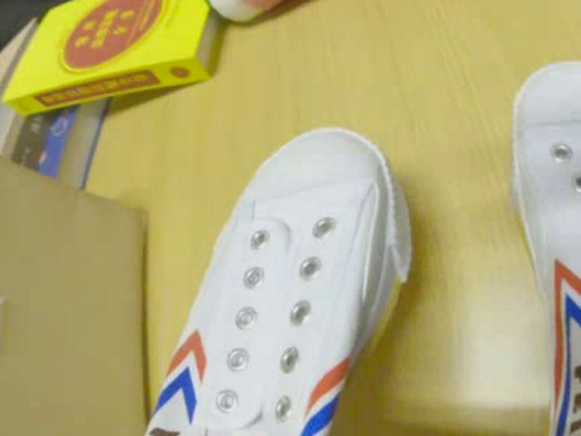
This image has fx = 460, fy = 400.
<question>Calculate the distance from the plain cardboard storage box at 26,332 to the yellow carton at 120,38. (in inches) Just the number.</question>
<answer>13.0</answer>
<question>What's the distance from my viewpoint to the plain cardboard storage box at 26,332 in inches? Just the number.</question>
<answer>10.4</answer>
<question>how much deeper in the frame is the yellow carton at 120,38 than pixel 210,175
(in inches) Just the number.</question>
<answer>2.2</answer>
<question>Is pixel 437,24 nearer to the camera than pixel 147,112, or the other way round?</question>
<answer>pixel 437,24</answer>
